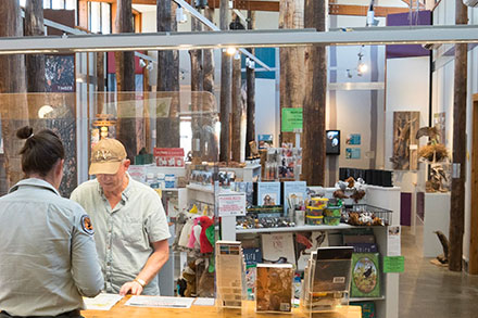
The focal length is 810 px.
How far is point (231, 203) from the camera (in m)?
5.965
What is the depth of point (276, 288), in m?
3.871
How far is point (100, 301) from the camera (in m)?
4.188
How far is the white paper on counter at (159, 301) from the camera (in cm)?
419.1
